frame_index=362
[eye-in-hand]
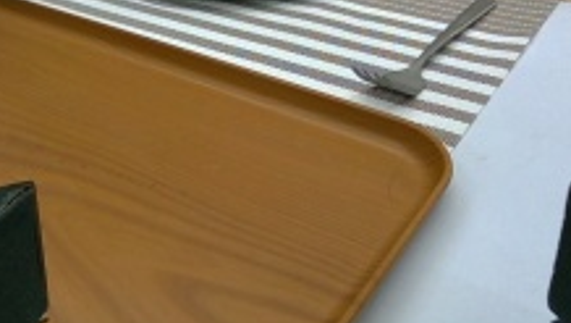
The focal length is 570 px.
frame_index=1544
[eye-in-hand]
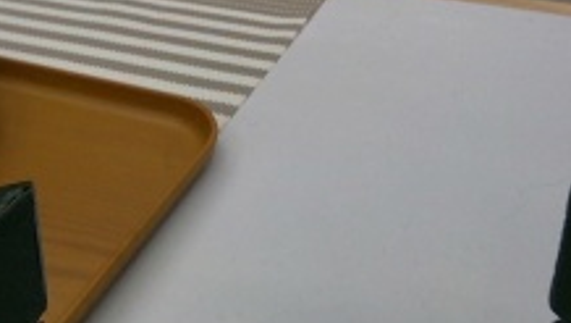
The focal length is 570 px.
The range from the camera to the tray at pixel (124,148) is 25.6 centimeters.
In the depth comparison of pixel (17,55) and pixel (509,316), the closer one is pixel (509,316).
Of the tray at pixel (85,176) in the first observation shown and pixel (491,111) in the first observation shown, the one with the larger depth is pixel (491,111) in the first observation shown.
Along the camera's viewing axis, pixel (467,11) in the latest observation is 41.9 centimeters out.
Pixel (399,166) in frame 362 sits 24.5 centimeters from the camera.
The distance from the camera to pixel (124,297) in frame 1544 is 19.0 centimeters.
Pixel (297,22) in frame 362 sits 37.5 centimeters from the camera.
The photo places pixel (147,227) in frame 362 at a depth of 20.9 centimeters.
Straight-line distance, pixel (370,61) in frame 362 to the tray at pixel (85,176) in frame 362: 17.7 centimeters.
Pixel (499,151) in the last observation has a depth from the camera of 27.6 centimeters.
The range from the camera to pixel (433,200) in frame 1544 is 24.2 centimeters.
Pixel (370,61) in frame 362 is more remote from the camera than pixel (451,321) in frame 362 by 14.6 centimeters.
